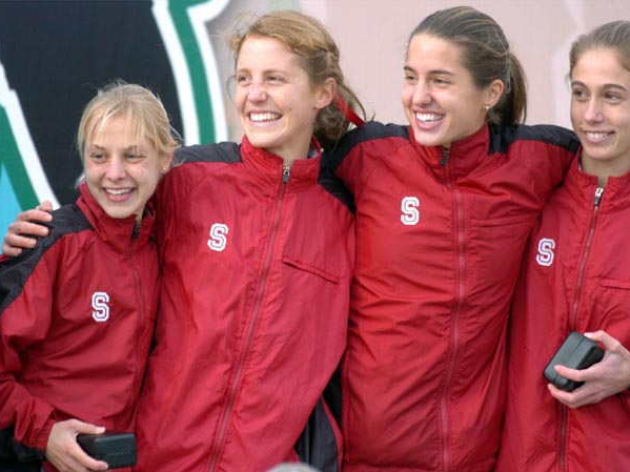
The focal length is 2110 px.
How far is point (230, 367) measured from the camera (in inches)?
217

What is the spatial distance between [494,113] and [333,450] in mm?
1164

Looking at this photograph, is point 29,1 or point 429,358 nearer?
point 429,358

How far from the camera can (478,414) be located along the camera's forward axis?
573 centimetres

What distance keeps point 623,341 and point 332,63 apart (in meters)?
1.25

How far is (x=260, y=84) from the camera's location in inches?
233

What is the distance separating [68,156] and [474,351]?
8.39 feet

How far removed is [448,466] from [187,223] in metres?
0.98

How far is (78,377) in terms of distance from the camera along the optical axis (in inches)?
216

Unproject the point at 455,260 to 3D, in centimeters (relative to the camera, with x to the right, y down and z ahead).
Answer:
(38, 7, 572)

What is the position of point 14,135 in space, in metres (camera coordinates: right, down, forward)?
(-1.11, -0.37, 7.77)

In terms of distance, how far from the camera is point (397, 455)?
5.70 meters

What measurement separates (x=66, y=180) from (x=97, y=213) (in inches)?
90.0

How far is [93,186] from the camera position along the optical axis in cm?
566

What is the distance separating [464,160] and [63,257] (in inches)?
45.8

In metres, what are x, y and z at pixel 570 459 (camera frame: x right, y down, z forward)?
(0.67, 0.59, 5.56)

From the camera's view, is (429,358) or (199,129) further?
(199,129)

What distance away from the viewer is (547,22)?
803cm

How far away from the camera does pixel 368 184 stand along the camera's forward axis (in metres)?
6.02

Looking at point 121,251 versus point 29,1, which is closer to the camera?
point 121,251

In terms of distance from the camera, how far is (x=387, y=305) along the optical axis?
5822 mm
